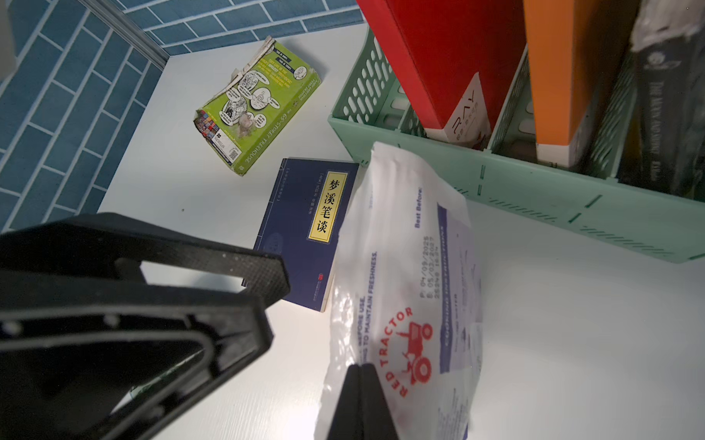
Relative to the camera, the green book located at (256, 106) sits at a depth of 43.1cm.
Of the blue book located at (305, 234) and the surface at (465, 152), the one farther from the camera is the blue book located at (305, 234).
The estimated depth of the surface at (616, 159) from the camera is 17.9cm.
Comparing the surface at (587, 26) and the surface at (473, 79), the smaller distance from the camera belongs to the surface at (587, 26).
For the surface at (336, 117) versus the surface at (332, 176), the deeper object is the surface at (332, 176).
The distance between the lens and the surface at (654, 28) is 9.4cm.
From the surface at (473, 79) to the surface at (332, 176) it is 20.0cm.
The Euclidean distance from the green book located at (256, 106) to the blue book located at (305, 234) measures 22.7cm.
